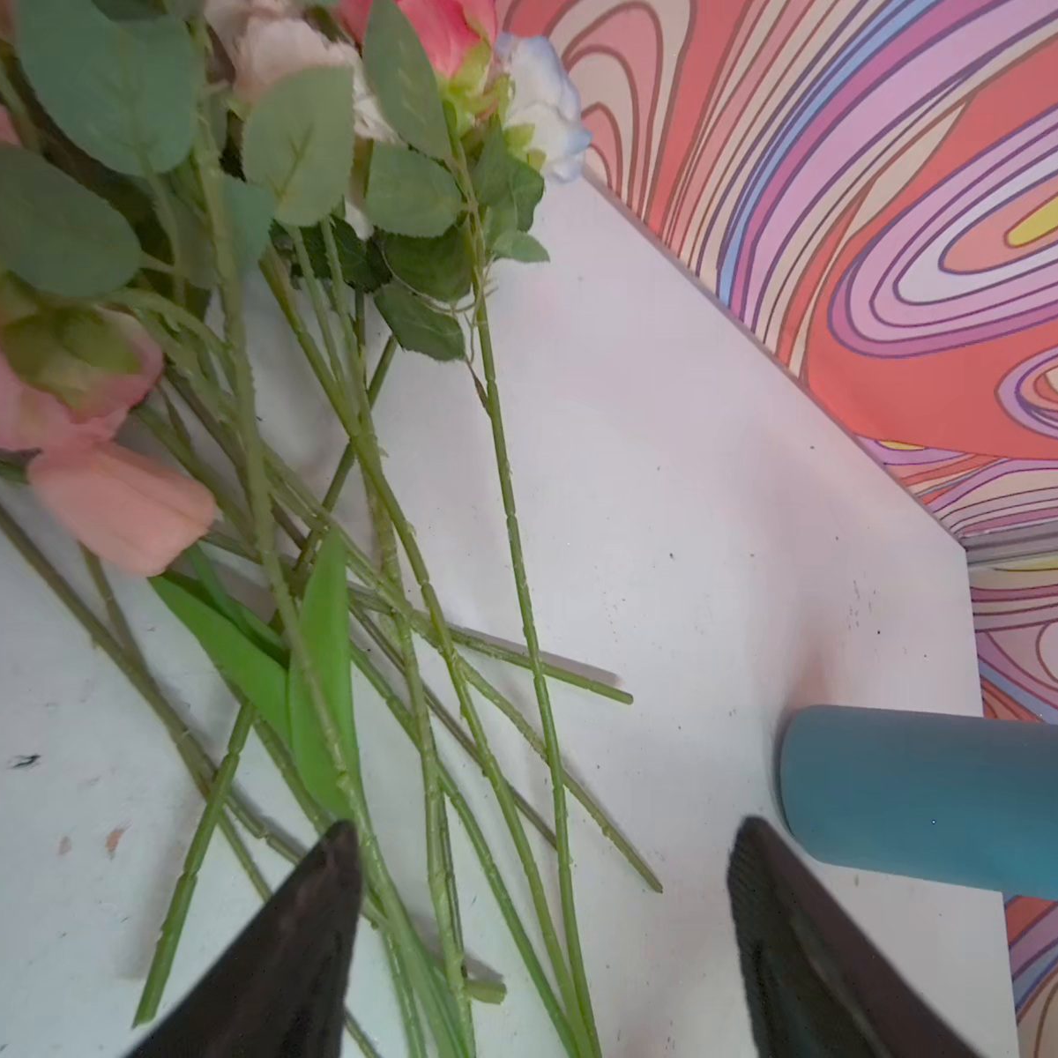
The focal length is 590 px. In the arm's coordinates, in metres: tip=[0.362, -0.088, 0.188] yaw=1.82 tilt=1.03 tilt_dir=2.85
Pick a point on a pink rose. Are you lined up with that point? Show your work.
Pink rose: at (450, 38)
Spot straight below the gripper: (252, 801)
Error right in the image ≈ 0.013 m
Error up in the image ≈ 0.290 m
Image right, in the arm's axes = (cos(yaw), sin(yaw)) = (cos(1.82), sin(1.82)) = (-0.247, 0.969)
Image up, in the arm's axes = (-sin(yaw), cos(yaw)) = (-0.969, -0.247)
Move = error right × image right + error up × image up = 0.013 × (-0.247, 0.969) + 0.290 × (-0.969, -0.247) = (-0.284, -0.059) m
Goal = tip + move = (0.362, -0.088) + (-0.284, -0.059) = (0.078, -0.147) m
Distance to move = √((-0.284)² + (-0.059)²) = 0.290 m
Lined up (within 0.02 m)? 0.290 ≥ 0.02, so no
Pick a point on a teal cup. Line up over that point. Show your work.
Teal cup: at (1032, 809)
Spot straight below the gripper: (252, 801)
Error right in the image ≈ 0.345 m
Error up in the image ≈ -0.012 m
Image right, in the arm's axes = (cos(yaw), sin(yaw)) = (cos(1.82), sin(1.82)) = (-0.247, 0.969)
Image up, in the arm's axes = (-sin(yaw), cos(yaw)) = (-0.969, -0.247)
Move = error right × image right + error up × image up = 0.345 × (-0.247, 0.969) + (-0.012) × (-0.969, -0.247) = (-0.074, 0.337) m
Goal = tip + move = (0.362, -0.088) + (-0.074, 0.337) = (0.288, 0.249) m
Distance to move = √((-0.074)² + 0.337²) = 0.345 m
Already lined up (within 0.02 m)? 0.345 ≥ 0.02, so no
